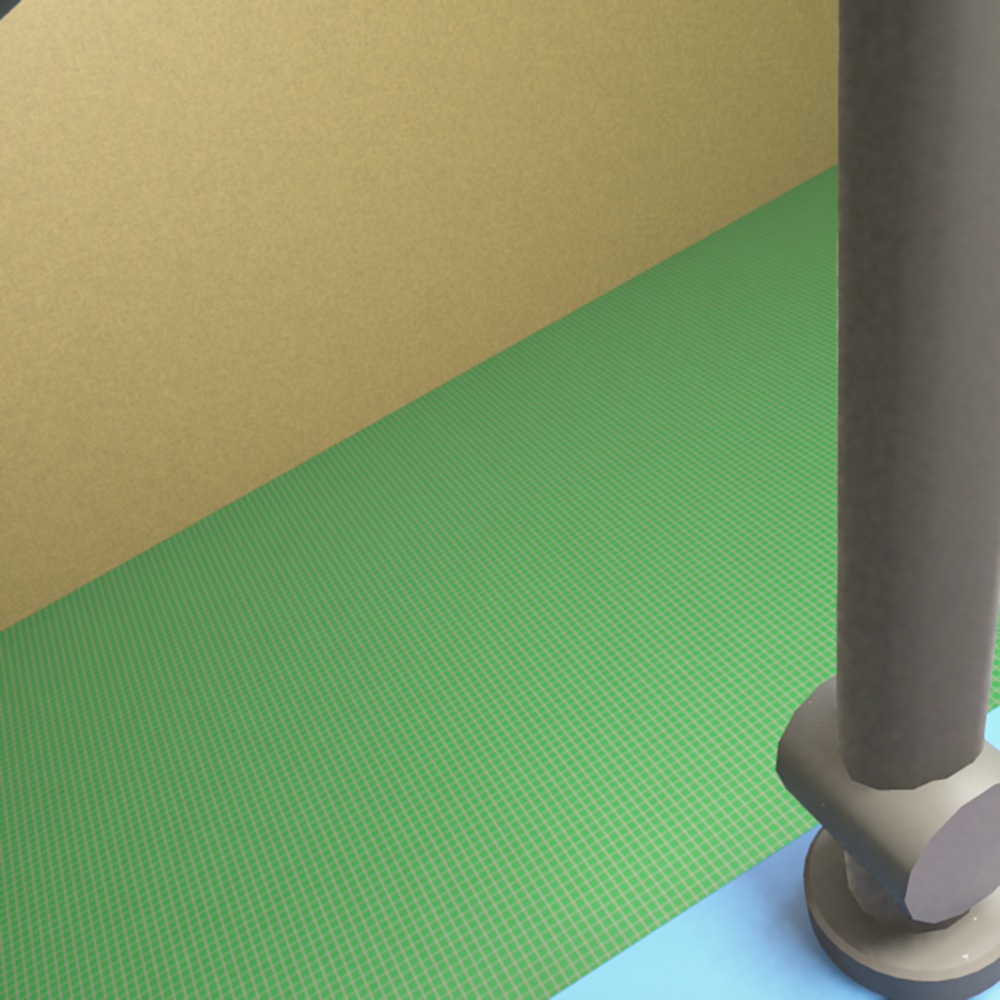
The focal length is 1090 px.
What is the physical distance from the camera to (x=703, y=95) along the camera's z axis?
10.515 ft

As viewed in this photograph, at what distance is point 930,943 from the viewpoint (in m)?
0.633

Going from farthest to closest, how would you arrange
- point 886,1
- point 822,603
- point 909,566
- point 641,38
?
1. point 641,38
2. point 822,603
3. point 909,566
4. point 886,1

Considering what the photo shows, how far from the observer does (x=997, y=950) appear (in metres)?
0.622

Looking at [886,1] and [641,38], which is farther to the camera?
[641,38]

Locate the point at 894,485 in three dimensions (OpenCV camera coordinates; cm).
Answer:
(16.8, -0.6, 46.5)

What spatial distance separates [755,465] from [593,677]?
68.8 cm

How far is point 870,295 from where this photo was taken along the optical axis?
427 mm

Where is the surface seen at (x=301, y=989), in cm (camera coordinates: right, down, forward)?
(-31.3, 77.3, 172.8)

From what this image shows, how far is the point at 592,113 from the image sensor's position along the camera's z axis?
9.947 feet

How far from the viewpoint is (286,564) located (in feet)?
8.654

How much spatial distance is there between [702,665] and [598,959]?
23.56 inches

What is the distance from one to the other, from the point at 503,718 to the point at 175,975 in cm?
70.7

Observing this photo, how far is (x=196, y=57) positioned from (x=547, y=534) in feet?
4.332

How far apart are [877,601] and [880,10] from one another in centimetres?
25.7

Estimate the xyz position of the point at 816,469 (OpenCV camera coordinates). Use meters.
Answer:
(0.693, -0.067, 2.398)

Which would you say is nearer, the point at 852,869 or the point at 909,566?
the point at 909,566

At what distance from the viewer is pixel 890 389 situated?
0.441 meters

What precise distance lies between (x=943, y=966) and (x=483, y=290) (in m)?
2.617

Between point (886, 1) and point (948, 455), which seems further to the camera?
point (948, 455)

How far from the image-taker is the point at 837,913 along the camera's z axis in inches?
26.06

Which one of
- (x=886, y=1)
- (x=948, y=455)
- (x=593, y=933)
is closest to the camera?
(x=886, y=1)

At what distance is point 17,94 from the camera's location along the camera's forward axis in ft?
7.492
